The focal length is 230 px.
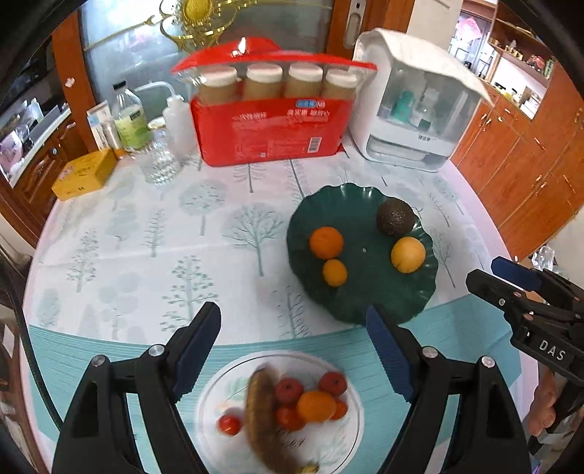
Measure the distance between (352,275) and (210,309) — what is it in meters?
0.235

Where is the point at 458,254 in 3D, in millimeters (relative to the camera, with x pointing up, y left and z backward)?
(-15, -328, -348)

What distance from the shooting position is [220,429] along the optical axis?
177 millimetres

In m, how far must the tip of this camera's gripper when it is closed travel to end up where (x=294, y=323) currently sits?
0.152

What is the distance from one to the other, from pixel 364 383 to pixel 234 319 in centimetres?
18.4

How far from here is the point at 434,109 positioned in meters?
0.328

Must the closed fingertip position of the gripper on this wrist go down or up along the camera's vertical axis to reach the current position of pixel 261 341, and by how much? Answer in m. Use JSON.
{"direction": "down", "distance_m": 0.080}

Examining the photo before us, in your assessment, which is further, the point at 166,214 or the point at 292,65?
the point at 166,214

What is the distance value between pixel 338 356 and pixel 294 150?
0.361m

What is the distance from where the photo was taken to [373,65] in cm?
28.0

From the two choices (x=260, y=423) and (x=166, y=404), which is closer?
(x=166, y=404)

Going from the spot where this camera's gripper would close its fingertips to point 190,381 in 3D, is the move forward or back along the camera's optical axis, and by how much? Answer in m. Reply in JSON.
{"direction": "back", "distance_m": 0.061}

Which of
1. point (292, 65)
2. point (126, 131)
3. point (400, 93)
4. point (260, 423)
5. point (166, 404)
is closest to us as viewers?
point (166, 404)

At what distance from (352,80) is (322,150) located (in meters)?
0.161

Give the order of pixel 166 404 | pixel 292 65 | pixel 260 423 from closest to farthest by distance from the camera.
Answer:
pixel 166 404 < pixel 260 423 < pixel 292 65

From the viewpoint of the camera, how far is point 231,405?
0.208 metres

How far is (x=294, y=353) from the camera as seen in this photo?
9.85 inches

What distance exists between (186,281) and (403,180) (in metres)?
0.465

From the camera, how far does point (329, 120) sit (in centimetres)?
34.9

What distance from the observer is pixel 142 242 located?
304 mm

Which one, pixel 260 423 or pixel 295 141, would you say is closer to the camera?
pixel 260 423

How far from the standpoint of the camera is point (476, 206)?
1.427 ft

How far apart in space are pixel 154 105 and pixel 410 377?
0.595 metres

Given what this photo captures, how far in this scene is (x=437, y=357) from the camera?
0.215ft

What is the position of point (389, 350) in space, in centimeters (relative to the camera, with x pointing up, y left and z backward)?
(-4.4, -4.2, -8.1)

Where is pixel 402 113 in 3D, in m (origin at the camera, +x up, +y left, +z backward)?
(0.278, -0.234, -0.365)

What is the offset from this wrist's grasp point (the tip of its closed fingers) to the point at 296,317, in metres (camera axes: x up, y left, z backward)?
(-0.054, -0.007, -0.144)
